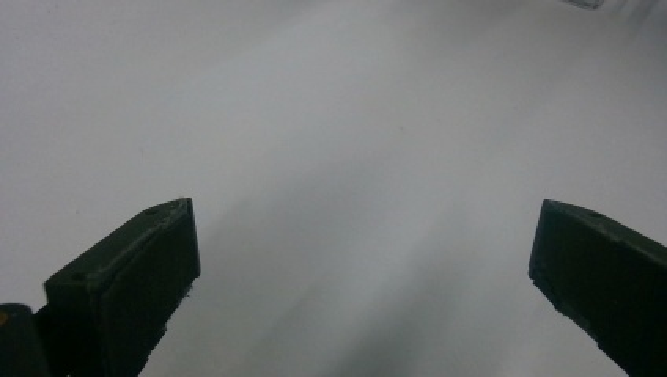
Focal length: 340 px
1. What's the depth of pixel (541,161) in this frame in cm? Round it.
18 cm
2. depth of pixel (110,217)
Report lengths in cm. Round it.
16 cm
3. Roughly how much farther back than pixel (222,223) is pixel (236,36) in cm? Round it.
8 cm
